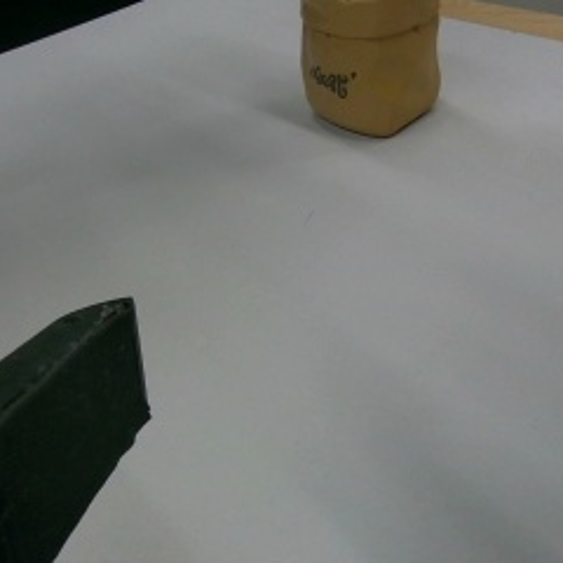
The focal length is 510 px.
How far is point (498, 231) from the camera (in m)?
0.231
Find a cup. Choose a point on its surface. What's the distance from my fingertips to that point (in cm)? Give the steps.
Where the fingertips would meet: at (384, 310), depth: about 11.2 cm
Cup: at (371, 64), depth: about 26.9 cm
Forward = object depth - fingertip depth = 26.9 - 11.2 = 15.7 cm
Right of the fingertips: about 0.6 cm
Down from the fingertips: about -12.1 cm
Total distance = sqrt(forward^2 + right^2 + down^2) = sqrt(15.7^2 + 0.6^2 + (-12.1)^2) = 19.8 cm
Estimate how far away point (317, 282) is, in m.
0.223
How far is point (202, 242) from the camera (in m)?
0.253
